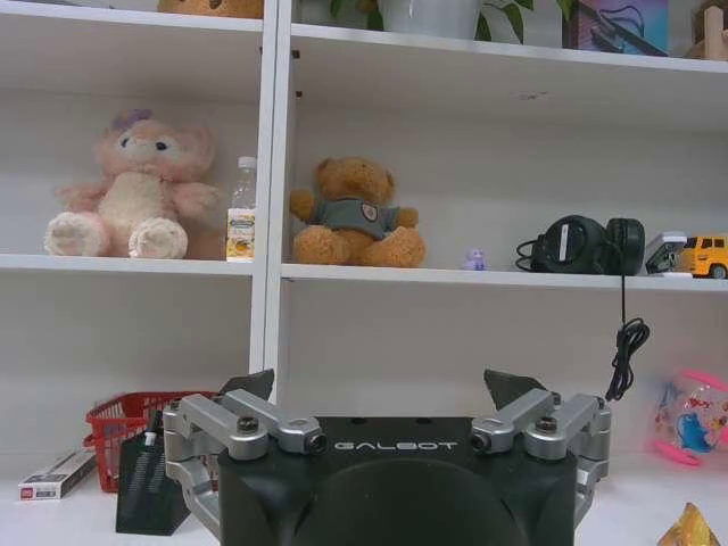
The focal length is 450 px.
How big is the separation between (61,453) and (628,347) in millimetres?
963

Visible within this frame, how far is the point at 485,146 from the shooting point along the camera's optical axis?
89.6 cm

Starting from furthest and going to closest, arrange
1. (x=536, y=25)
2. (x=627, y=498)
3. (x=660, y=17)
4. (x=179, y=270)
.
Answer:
(x=536, y=25) → (x=660, y=17) → (x=627, y=498) → (x=179, y=270)

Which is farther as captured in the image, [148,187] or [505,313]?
[505,313]

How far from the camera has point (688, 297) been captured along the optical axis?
91.9 centimetres

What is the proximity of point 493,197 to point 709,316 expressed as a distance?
52.3 cm

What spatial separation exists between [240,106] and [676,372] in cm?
102.9

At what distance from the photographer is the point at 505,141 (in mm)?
900

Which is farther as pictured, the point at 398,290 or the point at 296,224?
the point at 398,290

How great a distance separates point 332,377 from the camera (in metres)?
0.856

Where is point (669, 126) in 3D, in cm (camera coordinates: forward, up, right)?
(90.5, 30.8, 63.6)

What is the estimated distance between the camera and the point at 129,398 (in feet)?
2.573

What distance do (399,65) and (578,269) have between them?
0.425 m

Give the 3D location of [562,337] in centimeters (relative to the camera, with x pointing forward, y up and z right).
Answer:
(89.3, -12.1, 40.9)

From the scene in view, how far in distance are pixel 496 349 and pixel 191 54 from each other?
0.748 meters

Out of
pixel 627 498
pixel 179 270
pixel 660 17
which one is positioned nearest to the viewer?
pixel 179 270

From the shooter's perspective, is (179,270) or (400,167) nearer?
(179,270)

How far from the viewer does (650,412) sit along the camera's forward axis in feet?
2.970

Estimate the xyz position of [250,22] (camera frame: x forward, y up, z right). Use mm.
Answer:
(627, 361, -153)

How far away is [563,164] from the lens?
35.81 inches

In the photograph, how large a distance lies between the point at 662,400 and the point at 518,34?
2.521ft

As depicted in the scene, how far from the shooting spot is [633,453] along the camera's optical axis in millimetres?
887

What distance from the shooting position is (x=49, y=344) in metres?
0.811
